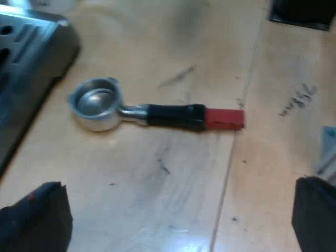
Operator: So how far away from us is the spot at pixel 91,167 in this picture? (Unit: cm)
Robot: 37.0 cm.
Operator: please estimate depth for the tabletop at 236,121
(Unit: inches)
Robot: 14.6 in.
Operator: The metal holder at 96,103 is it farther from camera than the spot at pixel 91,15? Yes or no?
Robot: No.
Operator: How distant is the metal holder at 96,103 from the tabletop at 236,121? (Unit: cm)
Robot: 17.2 cm.
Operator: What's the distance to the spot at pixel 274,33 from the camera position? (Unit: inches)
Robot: 18.9 in.
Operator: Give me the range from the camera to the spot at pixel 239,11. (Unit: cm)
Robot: 50.7 cm.
